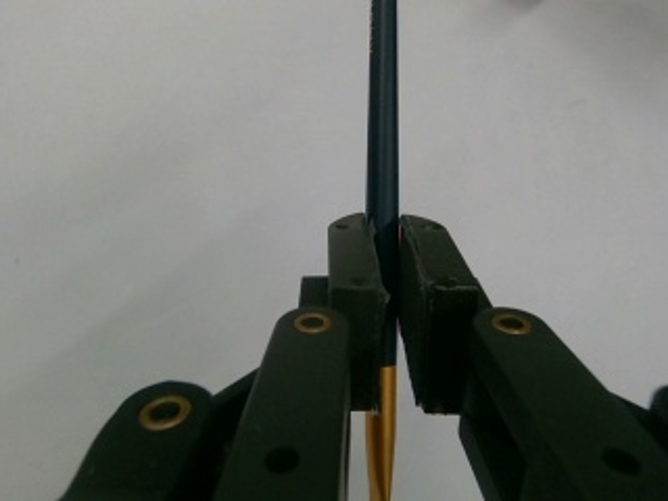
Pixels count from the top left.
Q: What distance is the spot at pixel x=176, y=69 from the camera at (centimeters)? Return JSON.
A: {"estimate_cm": 21.7}
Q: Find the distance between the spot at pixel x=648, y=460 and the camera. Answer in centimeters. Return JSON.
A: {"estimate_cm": 4.8}
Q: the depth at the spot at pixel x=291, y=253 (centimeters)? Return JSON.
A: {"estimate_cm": 18.3}
